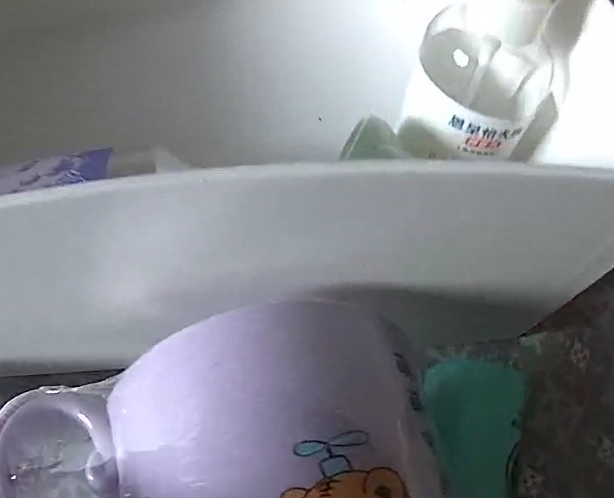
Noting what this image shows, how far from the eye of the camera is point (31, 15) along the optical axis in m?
0.258

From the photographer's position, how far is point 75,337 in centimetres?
14.6

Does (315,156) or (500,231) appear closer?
(500,231)

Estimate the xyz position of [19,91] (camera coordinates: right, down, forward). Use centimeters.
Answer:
(-14.7, -9.0, 24.7)

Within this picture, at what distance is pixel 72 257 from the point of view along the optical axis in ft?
0.341

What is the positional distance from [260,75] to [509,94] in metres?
0.130

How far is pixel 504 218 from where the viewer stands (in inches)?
4.36

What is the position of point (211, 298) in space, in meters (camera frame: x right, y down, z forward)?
(-0.024, 0.012, 0.133)

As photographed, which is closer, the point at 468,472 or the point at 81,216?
the point at 81,216

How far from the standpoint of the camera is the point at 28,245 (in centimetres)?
9.7

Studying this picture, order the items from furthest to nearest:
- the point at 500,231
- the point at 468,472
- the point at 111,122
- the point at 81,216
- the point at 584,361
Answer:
the point at 111,122 > the point at 584,361 > the point at 468,472 > the point at 500,231 > the point at 81,216

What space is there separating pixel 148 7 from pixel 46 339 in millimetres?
211

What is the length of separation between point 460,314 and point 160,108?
164 mm

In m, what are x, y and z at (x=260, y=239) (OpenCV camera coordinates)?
(-0.009, -0.002, 0.109)

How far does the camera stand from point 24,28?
26.4cm

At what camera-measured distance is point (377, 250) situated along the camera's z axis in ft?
0.390

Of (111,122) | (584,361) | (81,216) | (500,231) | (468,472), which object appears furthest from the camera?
(111,122)

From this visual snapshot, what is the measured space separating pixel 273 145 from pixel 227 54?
0.067m

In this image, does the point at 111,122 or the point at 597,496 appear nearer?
the point at 597,496

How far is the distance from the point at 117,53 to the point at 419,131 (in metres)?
0.167

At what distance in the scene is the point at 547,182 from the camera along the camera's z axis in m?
0.099

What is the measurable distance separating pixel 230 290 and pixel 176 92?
152 mm

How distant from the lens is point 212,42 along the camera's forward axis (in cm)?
26.5
